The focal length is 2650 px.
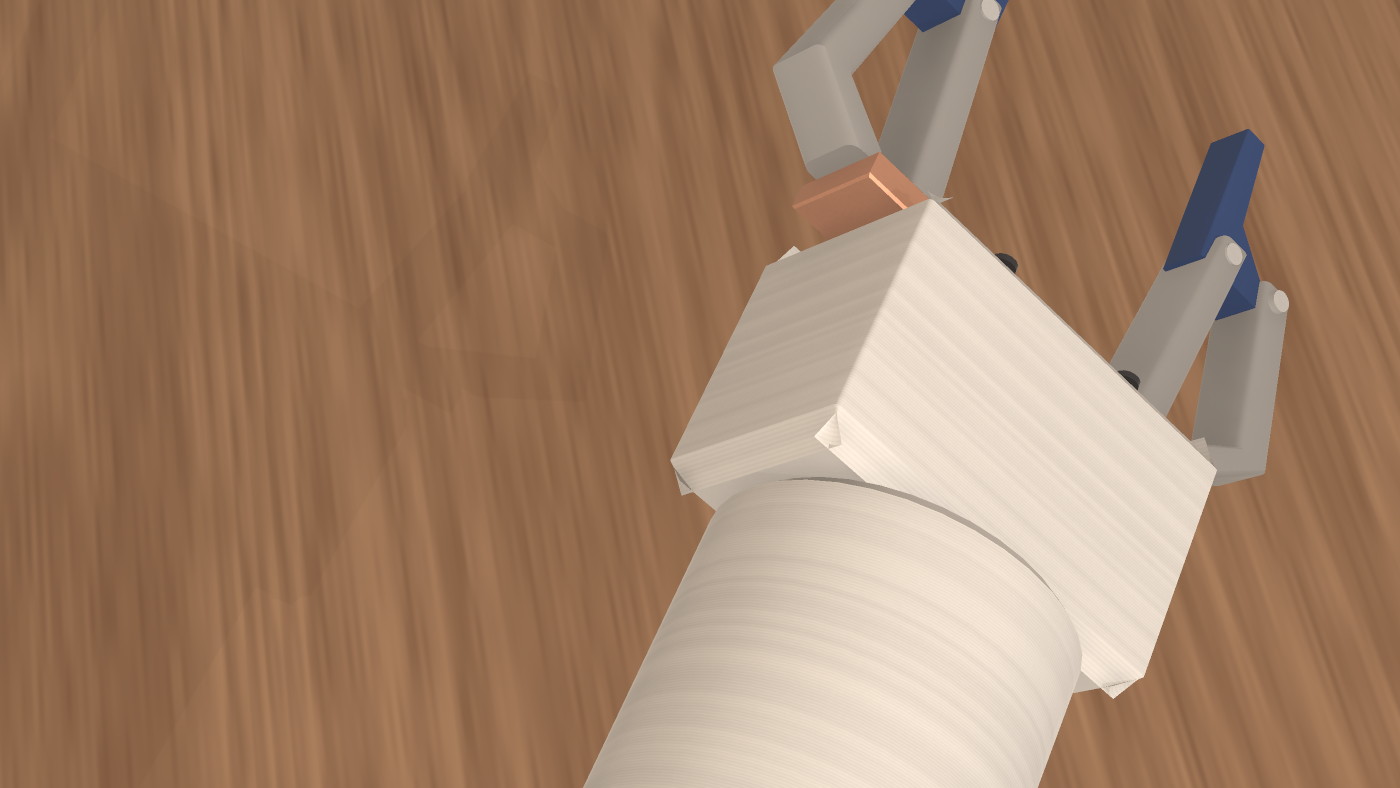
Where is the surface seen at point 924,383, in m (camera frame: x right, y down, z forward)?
(0.038, -0.002, 0.443)

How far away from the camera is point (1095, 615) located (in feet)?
1.50

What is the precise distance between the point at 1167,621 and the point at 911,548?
11.41 inches

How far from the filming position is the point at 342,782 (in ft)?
2.21

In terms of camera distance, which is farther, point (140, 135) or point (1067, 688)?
point (140, 135)

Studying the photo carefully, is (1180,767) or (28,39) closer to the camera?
(1180,767)

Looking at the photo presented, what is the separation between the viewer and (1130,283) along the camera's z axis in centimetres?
76.1

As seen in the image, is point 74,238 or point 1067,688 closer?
point 1067,688

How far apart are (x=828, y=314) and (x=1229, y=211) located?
0.12m

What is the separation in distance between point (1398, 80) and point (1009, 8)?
12.0cm

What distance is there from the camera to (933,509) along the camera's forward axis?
43.0cm

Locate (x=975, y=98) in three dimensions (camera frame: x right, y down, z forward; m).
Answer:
(0.083, -0.089, 0.799)

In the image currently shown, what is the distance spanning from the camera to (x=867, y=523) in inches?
16.85

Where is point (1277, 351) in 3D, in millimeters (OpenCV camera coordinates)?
(115, -8, 527)

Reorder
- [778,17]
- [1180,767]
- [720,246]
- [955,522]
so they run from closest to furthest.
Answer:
[955,522]
[1180,767]
[720,246]
[778,17]

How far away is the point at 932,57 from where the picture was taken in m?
0.49

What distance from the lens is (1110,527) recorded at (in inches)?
18.24

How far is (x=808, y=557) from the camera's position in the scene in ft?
1.40

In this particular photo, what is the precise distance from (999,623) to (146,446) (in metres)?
0.36

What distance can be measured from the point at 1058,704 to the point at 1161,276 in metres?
0.12

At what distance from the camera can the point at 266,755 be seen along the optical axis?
67.7cm

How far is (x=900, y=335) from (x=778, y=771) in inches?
3.18

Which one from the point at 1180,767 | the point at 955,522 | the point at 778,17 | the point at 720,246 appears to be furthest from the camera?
the point at 778,17
